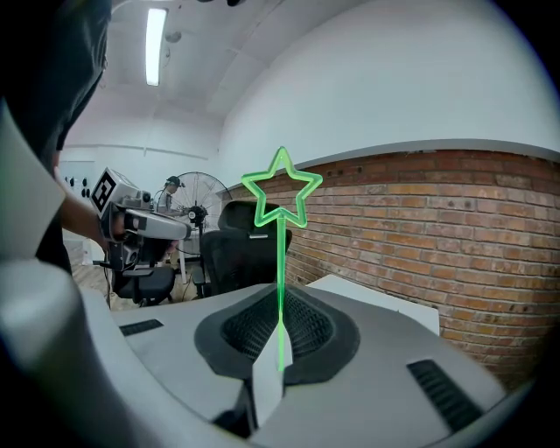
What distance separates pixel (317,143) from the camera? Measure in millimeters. It's roughly 709 mm from the lens.
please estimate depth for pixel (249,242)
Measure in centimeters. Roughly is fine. I'd estimate 65 cm.
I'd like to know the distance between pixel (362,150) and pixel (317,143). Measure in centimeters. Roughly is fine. It's about 28 cm.
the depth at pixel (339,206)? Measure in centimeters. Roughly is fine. Its depth is about 75 cm.
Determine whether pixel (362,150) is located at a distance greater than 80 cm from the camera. No.
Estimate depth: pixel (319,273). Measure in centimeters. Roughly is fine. Depth: 84 cm.
